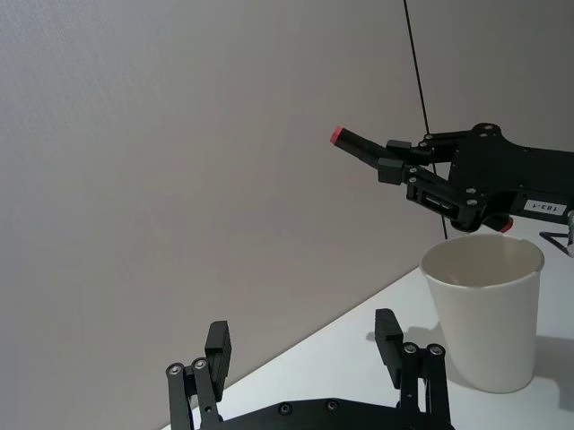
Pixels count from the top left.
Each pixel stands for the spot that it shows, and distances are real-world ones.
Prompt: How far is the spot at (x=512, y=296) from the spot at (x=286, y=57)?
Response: Best guess: 30.0 centimetres.

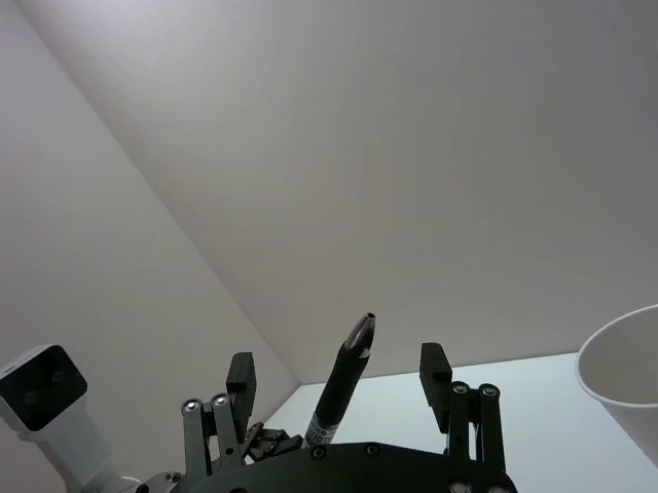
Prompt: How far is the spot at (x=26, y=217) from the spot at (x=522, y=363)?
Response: Best guess: 77.5 centimetres.

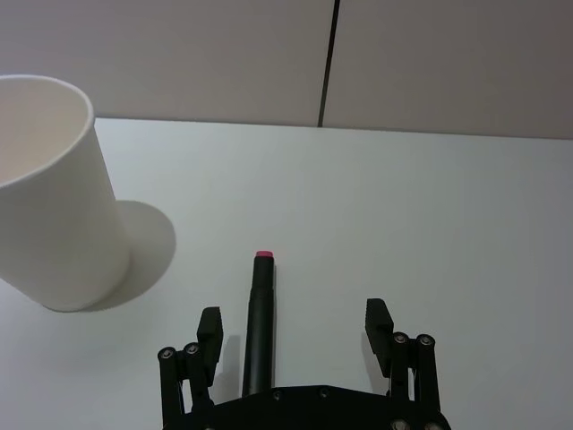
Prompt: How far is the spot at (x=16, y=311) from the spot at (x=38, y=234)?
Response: Best guess: 10.8 centimetres.

